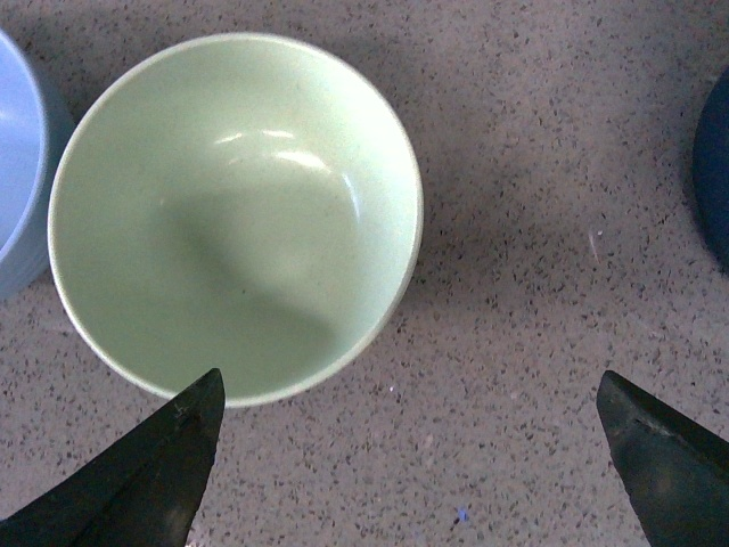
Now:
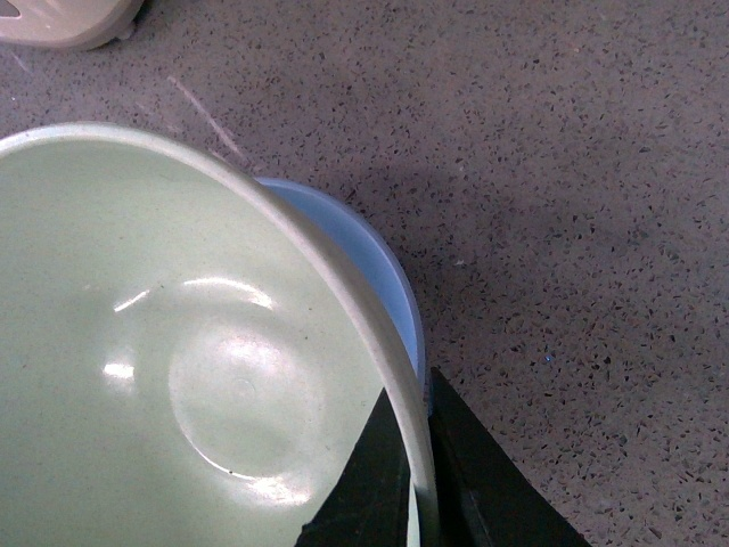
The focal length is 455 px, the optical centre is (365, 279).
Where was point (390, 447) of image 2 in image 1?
on the gripper
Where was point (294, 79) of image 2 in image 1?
out of view
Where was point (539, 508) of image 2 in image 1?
on the gripper
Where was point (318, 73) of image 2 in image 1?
out of view
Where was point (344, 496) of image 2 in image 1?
on the gripper
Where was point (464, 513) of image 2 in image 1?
on the gripper
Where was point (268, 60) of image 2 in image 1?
out of view
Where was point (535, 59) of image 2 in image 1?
out of view
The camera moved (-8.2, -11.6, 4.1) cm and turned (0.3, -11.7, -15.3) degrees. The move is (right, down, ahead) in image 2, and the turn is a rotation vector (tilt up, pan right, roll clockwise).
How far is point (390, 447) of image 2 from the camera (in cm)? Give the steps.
Same point in image 1: it moves with the camera, so can't triangulate
Estimated depth ≈ 7.3 cm
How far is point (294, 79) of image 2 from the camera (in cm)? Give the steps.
Same point in image 1: out of view, so can't triangulate
Estimated depth ≈ 23.7 cm
